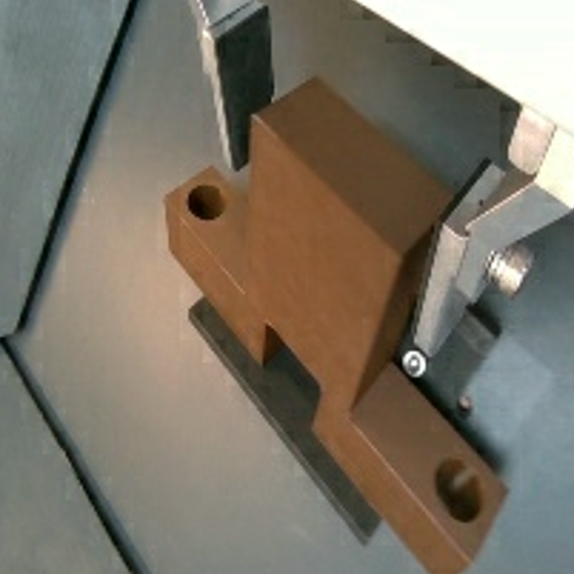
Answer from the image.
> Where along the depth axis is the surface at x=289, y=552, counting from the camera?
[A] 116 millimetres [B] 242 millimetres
[B]
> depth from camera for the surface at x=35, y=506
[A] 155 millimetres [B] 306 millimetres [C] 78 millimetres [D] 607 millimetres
[B]
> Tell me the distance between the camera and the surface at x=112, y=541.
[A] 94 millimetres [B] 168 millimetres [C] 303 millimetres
[C]
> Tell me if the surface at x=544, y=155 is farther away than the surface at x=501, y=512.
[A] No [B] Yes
[A]
